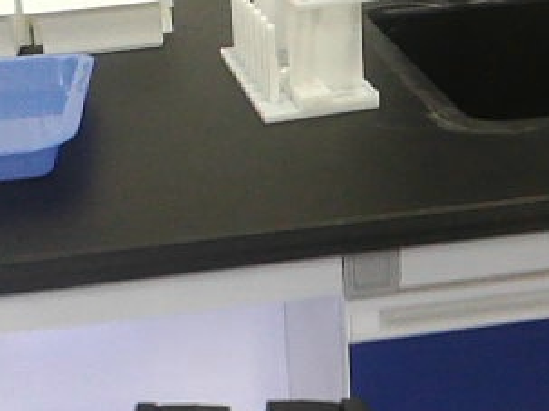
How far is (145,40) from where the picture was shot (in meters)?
0.988

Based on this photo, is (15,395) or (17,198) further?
(15,395)

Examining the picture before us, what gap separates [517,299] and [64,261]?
312mm

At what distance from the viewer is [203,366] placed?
3.439 feet

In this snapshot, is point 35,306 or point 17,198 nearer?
point 35,306

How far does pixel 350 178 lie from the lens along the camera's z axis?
628 millimetres

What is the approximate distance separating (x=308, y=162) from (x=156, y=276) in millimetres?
157

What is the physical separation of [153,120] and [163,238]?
0.731ft

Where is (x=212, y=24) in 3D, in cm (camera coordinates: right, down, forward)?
(-7.3, -21.4, 106.3)

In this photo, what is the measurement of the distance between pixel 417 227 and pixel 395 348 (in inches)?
4.22

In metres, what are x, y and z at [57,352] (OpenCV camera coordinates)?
(-0.249, 0.169, 1.016)

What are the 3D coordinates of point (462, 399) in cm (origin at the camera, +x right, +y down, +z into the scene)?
(13.9, 14.3, 66.2)

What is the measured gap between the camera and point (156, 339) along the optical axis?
1027 mm

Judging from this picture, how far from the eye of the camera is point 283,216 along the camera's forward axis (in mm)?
581

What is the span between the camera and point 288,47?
2.491ft

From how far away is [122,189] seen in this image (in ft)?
2.100

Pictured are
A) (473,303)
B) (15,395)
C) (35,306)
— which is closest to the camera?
(35,306)

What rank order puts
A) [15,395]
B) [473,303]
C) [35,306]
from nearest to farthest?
[35,306], [473,303], [15,395]

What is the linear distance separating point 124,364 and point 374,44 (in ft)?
1.510

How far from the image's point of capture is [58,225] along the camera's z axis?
593 mm

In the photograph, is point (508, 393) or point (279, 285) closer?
point (279, 285)

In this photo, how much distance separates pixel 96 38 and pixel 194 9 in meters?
0.197

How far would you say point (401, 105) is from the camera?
0.752m
